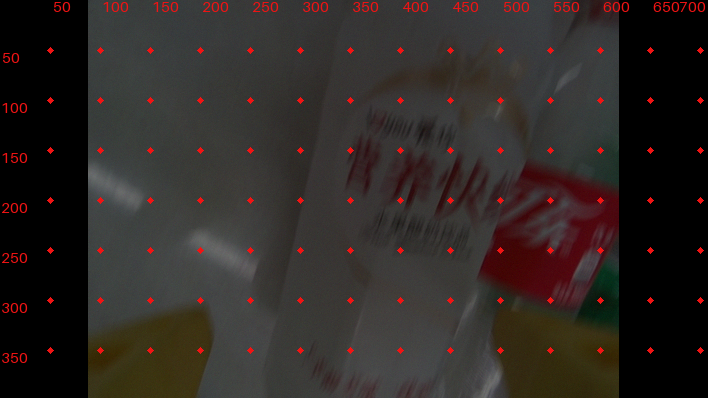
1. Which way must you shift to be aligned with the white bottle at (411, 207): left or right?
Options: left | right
right
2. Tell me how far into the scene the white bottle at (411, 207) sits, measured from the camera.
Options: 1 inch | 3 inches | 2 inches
3 inches
